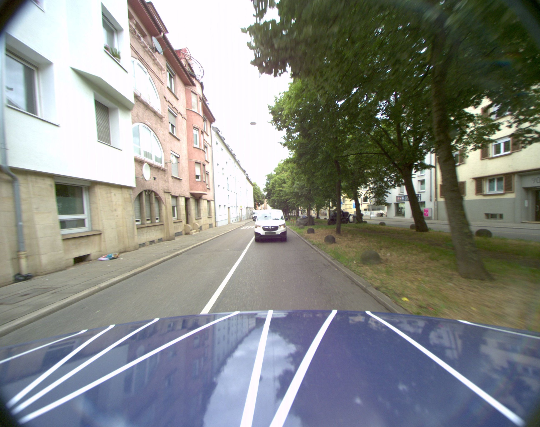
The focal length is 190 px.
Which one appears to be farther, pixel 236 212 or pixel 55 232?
pixel 236 212

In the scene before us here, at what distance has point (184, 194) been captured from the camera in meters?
15.9

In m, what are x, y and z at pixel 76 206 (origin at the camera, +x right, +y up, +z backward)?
(-7.22, 0.34, -7.03)

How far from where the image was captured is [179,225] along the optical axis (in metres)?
14.9

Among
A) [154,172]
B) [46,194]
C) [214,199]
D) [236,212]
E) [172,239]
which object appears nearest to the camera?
[46,194]

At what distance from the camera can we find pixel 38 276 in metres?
5.20

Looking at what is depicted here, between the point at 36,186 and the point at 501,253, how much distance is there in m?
13.3

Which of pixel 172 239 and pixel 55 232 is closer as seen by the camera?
pixel 55 232

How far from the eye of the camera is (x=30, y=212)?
5.16m

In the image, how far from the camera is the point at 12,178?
489 centimetres

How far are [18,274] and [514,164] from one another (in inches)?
1060

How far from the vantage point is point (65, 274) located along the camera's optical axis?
583 centimetres

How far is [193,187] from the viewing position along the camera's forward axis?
17.2 metres

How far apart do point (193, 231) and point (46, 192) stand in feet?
39.1

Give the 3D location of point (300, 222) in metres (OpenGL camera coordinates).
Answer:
(3.09, -0.68, -19.76)

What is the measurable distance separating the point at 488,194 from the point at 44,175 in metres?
27.1

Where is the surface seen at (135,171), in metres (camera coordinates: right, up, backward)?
(-6.72, 2.18, -9.38)

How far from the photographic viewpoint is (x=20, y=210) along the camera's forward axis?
5037 millimetres

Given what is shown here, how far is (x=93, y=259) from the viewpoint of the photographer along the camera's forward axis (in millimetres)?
6990

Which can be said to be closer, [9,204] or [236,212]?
[9,204]

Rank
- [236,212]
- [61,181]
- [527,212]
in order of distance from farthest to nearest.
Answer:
1. [236,212]
2. [527,212]
3. [61,181]

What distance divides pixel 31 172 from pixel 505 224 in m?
26.0

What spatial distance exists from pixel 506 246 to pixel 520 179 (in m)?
12.9
